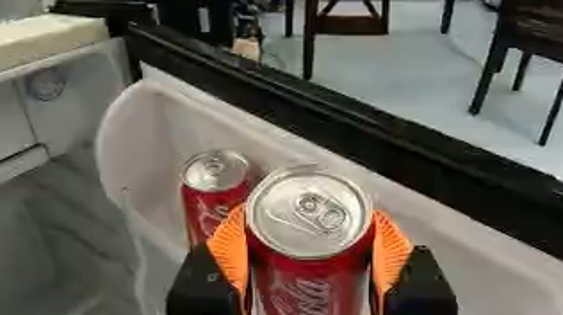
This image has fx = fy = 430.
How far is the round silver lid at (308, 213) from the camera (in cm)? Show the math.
Actual size ≈ 5.1 cm
Endpoints: (257, 188), (359, 239)
Size in the image = sqrt((359 - 257)^2 + (239 - 188)^2) = 114 px
Depth = focal length * actual size / size in the image = 430 * 5.1 / 114 = 19.2 cm
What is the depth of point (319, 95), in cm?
29.7
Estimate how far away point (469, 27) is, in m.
3.27
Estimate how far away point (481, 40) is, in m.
3.02
